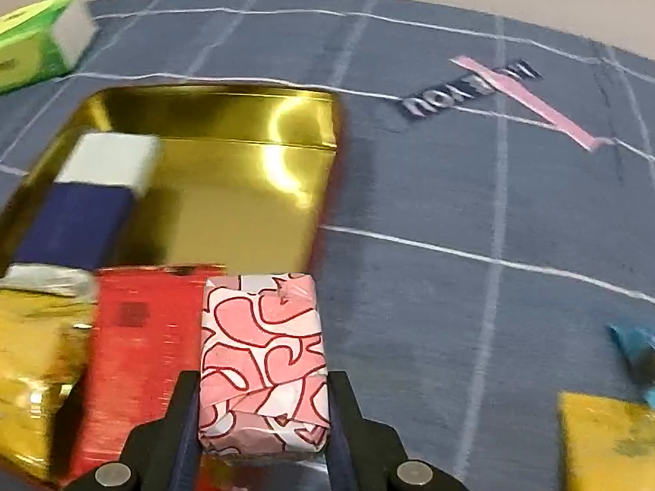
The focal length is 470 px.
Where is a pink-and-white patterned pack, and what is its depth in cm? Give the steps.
Position in the image: (262, 340)
Edge pixels: (201, 365), (325, 365)
Apparent size = 325 − 201 = 124 px
True size ≈ 3.0 cm
Distance = focal length × true size / apparent size = 470 × 3.0 / 124 = 11.4 cm
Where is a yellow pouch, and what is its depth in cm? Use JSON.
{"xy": [0, 392], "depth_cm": 18.2}
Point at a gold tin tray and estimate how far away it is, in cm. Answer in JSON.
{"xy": [233, 197], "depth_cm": 28.2}
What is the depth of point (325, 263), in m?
0.248
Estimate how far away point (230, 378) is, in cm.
10.9
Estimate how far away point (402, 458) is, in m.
0.083
